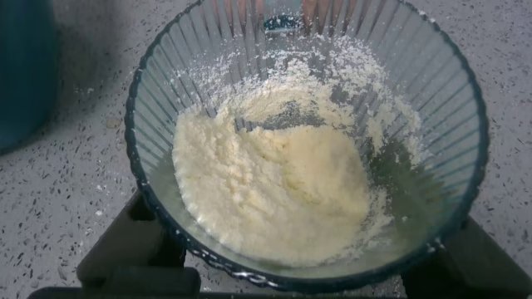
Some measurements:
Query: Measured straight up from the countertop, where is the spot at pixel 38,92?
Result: It's 0.026 m up.
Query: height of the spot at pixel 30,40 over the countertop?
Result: Its height is 0.044 m.
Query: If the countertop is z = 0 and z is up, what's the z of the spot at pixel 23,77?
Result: It's 0.040 m up.
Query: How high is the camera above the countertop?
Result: It's 0.160 m up.
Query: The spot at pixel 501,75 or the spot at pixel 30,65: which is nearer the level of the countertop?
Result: It's the spot at pixel 501,75.
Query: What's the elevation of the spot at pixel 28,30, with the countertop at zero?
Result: Its height is 0.048 m.
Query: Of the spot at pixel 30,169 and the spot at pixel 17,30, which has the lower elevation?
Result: It's the spot at pixel 30,169.
